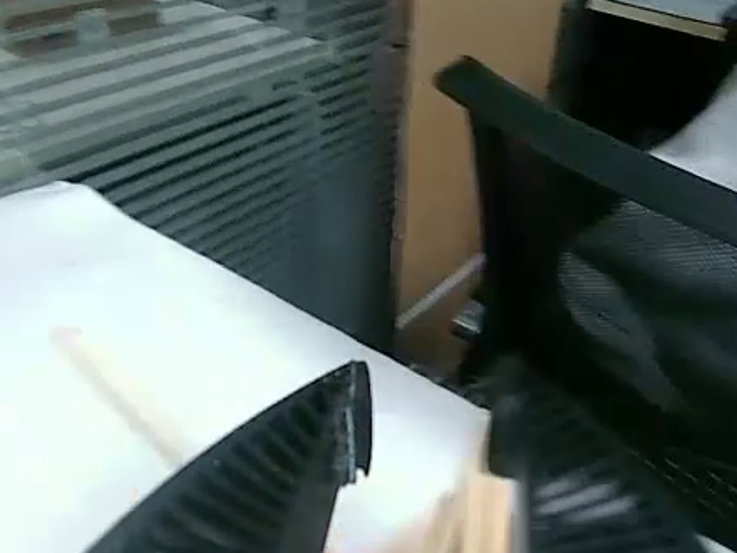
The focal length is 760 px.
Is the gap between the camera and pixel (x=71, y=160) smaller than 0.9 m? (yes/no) yes
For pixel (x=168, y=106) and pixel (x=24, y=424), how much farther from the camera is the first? about 0.260 m
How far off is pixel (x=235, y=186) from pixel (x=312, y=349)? about 0.344 m
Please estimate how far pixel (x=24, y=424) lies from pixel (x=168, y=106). about 0.365 m
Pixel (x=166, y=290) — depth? about 0.583 m
